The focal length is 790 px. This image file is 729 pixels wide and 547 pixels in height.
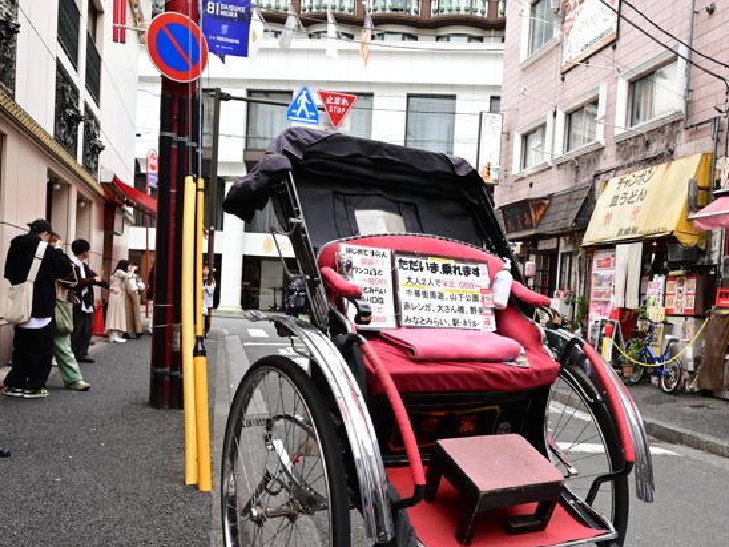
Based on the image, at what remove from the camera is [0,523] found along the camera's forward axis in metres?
4.28

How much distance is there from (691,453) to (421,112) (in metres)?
31.0

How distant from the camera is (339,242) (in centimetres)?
348

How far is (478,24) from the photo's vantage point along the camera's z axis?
41.4m

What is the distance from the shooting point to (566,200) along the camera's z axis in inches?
705

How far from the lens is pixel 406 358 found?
9.58 feet

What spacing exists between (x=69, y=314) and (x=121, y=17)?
595 inches

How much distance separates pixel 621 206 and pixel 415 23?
29.8 metres

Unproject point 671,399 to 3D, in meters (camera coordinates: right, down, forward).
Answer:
(4.54, 1.86, 11.18)

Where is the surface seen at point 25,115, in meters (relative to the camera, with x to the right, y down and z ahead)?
(-4.59, -2.13, 11.58)

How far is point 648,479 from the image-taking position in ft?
9.12

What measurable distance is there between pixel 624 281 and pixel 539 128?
278 inches

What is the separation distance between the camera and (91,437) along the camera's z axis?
6510 millimetres

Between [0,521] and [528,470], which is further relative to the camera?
[0,521]

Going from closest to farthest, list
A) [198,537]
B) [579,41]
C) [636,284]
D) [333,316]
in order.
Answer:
[333,316], [198,537], [636,284], [579,41]

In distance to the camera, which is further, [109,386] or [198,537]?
[109,386]

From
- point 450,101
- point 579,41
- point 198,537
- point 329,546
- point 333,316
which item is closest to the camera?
point 329,546

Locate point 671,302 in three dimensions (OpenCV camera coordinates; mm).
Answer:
(5179, 488, 12889)

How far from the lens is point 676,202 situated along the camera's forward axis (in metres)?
12.7

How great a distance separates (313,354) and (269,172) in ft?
4.00

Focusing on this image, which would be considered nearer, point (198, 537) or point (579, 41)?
point (198, 537)

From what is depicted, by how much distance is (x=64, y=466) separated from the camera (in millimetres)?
5545

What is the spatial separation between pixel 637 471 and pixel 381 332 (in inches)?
44.0
